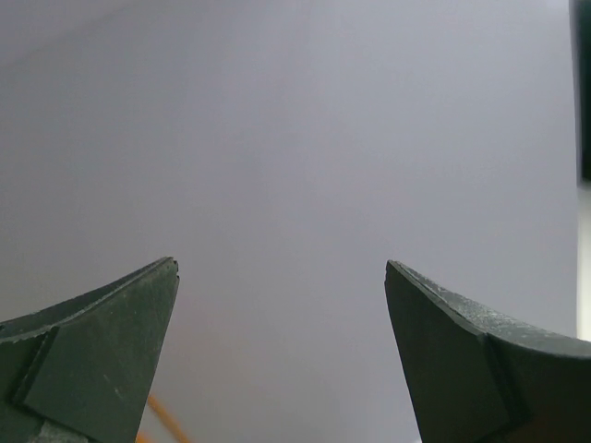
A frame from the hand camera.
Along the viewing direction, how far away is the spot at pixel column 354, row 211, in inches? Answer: 18.0
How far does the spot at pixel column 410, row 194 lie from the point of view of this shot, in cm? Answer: 47.2
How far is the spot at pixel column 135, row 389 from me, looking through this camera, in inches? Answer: 4.4
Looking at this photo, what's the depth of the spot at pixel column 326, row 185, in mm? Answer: 442
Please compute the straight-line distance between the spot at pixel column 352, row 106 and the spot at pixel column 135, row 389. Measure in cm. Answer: 39.0
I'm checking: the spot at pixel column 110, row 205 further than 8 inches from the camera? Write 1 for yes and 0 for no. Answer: 1
